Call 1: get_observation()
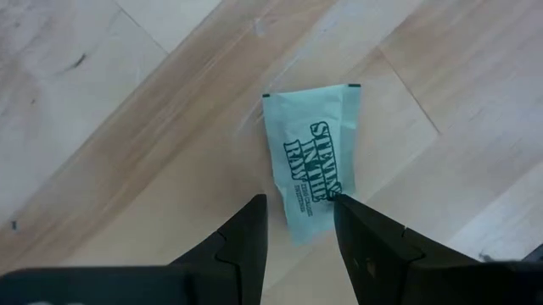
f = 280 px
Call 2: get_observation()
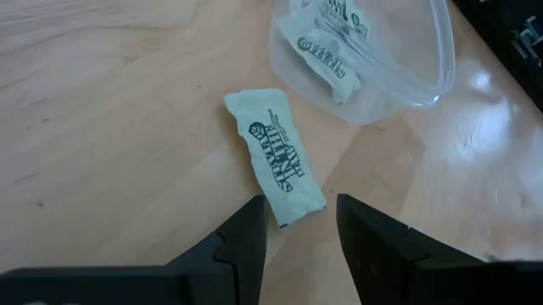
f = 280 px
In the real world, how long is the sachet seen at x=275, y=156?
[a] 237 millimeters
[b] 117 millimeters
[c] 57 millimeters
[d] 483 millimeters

[c]

